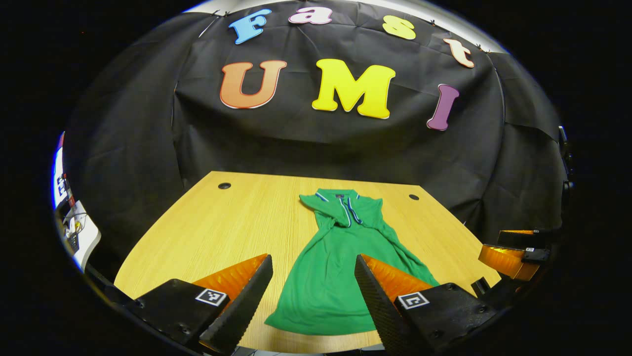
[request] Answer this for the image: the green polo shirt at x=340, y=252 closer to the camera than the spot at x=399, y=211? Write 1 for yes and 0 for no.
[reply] 1
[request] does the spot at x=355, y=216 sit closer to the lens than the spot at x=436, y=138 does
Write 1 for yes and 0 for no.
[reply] 1
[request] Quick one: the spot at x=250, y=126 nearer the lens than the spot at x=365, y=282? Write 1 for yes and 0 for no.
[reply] 0
